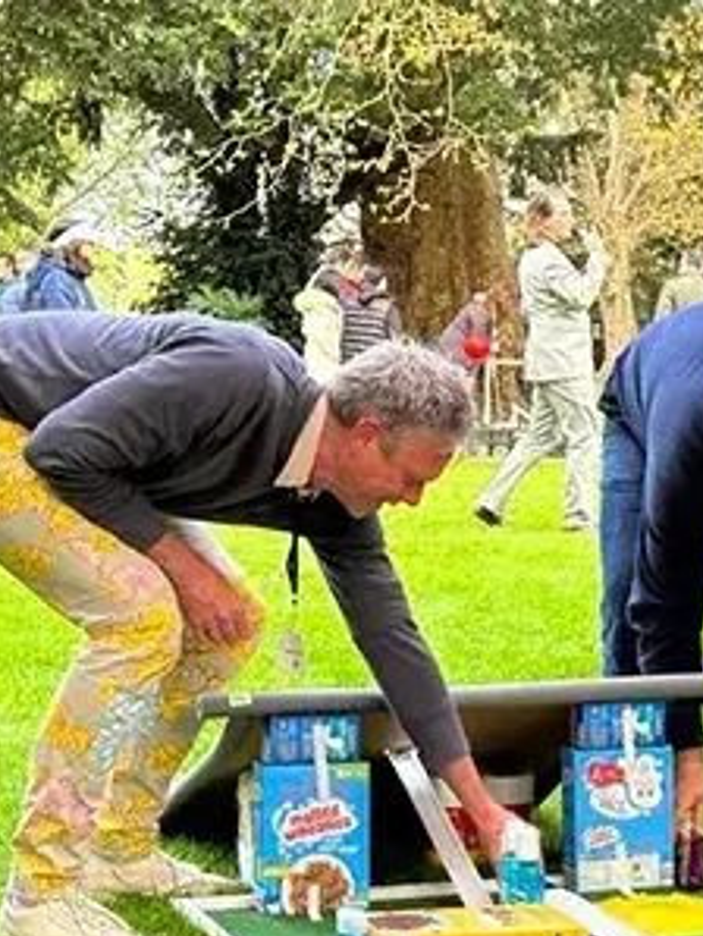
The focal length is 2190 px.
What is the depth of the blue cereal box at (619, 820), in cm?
521.1
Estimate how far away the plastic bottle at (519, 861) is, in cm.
418.8
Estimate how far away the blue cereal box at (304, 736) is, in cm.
495.3
